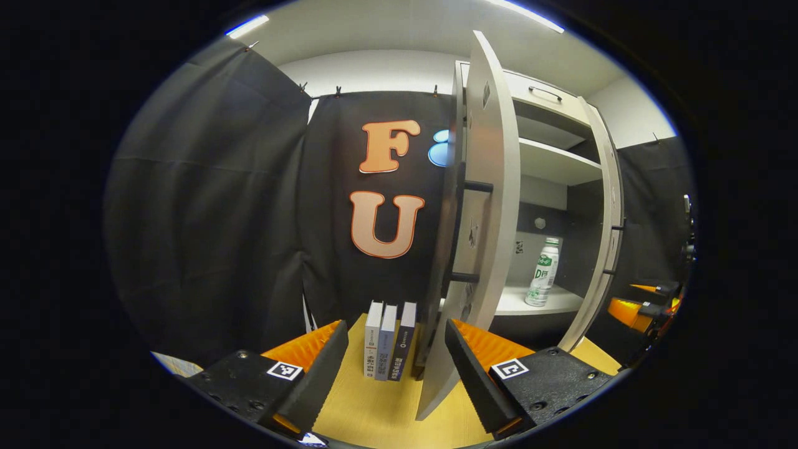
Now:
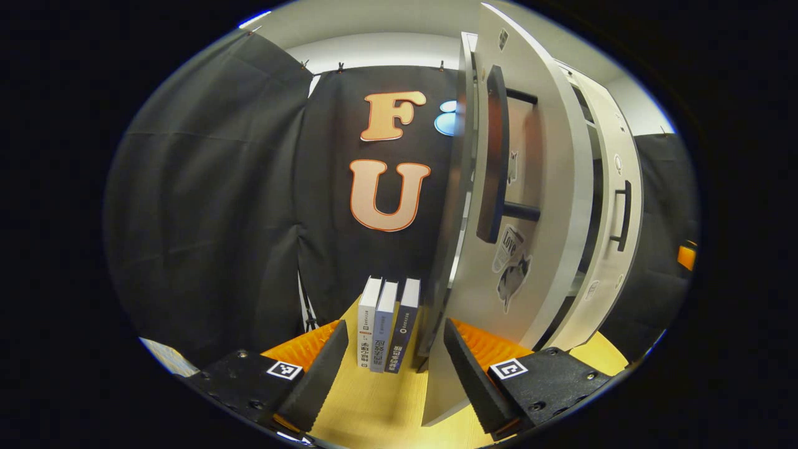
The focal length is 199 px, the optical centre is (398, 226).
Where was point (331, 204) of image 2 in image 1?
[333, 232]
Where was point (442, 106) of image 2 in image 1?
[436, 136]
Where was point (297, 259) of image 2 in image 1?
[301, 282]
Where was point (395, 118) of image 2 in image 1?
[391, 150]
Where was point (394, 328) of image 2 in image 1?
[395, 343]
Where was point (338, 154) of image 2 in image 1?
[338, 183]
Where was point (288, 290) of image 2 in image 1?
[294, 310]
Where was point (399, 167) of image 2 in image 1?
[395, 199]
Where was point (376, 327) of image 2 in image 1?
[380, 343]
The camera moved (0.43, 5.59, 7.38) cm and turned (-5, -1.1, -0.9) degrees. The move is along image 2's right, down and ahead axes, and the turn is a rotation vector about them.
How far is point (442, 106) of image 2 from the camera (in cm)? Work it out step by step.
Same point in image 1: (436, 136)
Lens distortion: too large to triangulate
Depth ≈ 73.3 cm
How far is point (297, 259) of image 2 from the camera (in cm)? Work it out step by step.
Same point in image 1: (301, 282)
Lens distortion: too large to triangulate
Depth ≈ 85.6 cm
